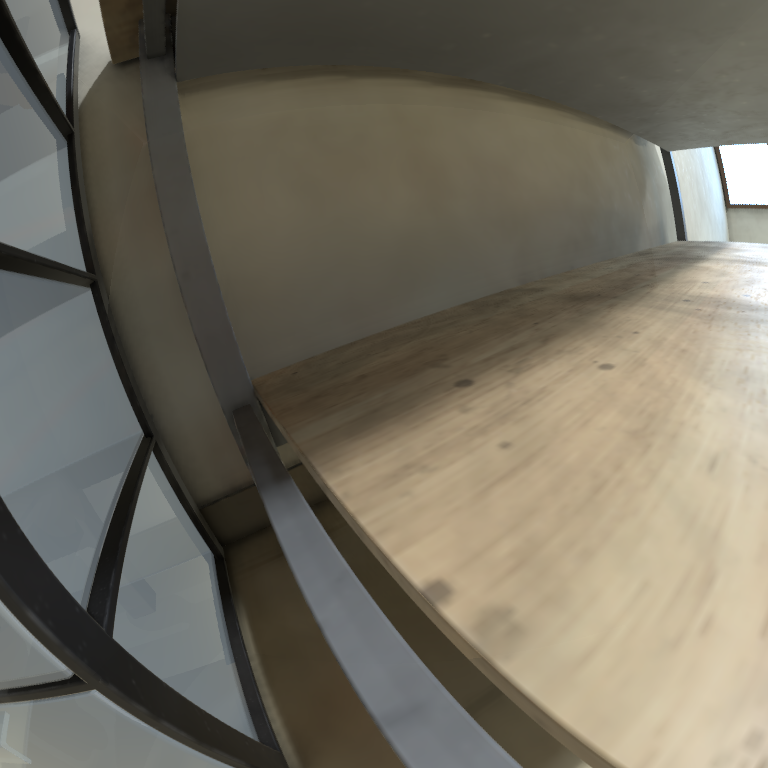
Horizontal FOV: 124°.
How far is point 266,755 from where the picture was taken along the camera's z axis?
0.160 meters

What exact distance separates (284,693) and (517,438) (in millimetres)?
339

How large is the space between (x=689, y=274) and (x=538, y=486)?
23.53 inches

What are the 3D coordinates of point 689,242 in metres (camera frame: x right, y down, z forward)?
(1.222, -0.566, 0.973)

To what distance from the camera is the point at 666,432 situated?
0.131m

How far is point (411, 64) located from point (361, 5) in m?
0.185

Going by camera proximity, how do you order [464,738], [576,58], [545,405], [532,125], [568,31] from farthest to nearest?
1. [532,125]
2. [576,58]
3. [568,31]
4. [545,405]
5. [464,738]

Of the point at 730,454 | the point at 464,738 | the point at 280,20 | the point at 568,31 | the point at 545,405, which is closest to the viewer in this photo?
the point at 464,738

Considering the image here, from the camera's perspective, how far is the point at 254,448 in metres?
0.273

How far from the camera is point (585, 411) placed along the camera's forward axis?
0.564ft

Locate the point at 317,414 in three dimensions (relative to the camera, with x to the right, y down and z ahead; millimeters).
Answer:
(-50, 23, 265)

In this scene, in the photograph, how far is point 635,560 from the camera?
0.082 meters

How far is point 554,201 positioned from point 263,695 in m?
1.054

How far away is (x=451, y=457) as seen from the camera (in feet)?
0.556

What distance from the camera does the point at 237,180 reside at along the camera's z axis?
0.418 metres

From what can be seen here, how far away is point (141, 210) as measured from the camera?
36.3 cm

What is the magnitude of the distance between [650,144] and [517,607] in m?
1.880

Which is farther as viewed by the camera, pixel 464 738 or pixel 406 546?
pixel 406 546

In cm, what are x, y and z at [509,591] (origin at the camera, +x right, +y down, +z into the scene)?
(3.8, 6.3, 9.1)

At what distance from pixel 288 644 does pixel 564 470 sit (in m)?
0.359

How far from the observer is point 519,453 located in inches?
6.16

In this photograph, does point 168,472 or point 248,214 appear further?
point 248,214

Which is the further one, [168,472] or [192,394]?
[192,394]
